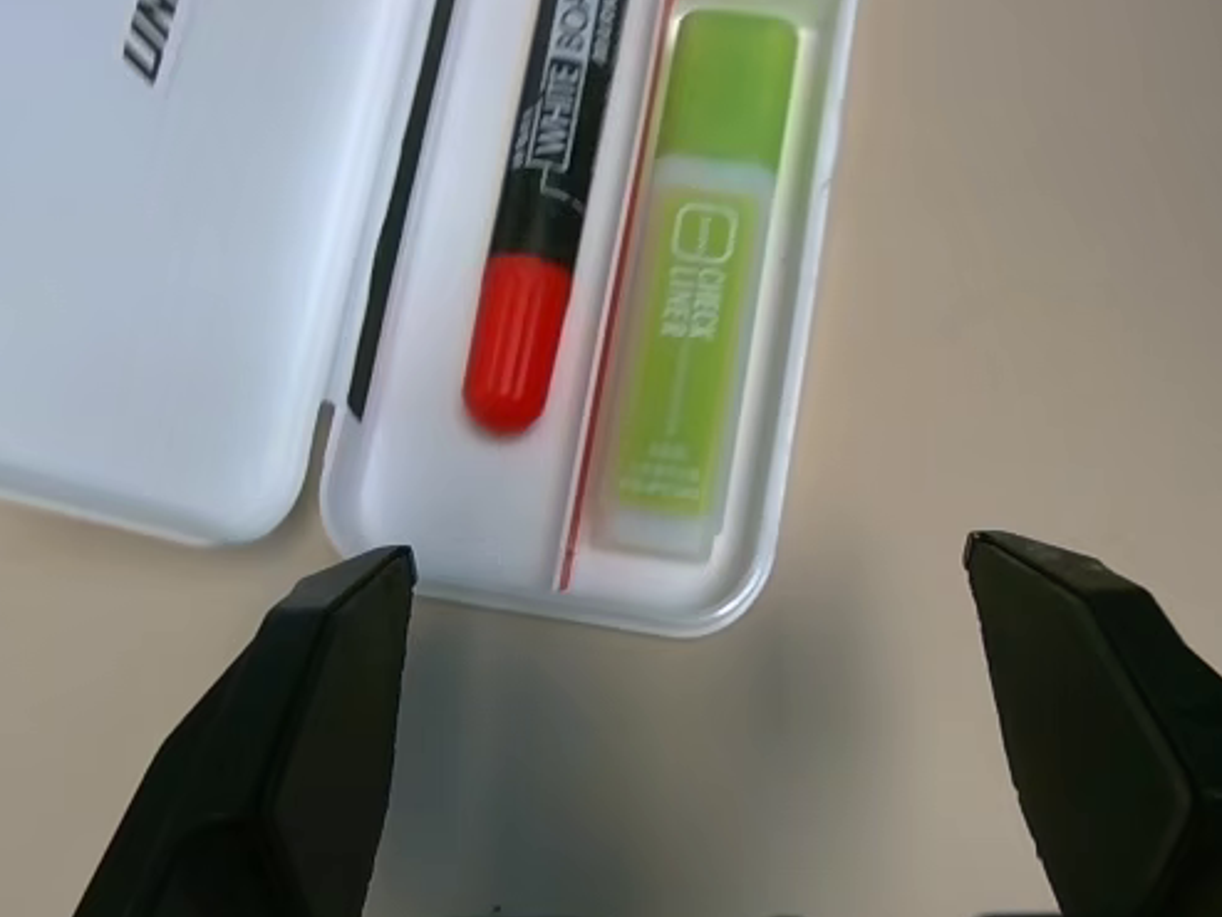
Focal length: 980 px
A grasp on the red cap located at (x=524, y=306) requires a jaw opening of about 1.6 cm.
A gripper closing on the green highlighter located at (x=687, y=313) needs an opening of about 2.5 cm.
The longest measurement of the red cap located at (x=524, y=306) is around 3.4 cm.
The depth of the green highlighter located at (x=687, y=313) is 19.2 cm.
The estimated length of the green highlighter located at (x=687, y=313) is 11.4 cm.
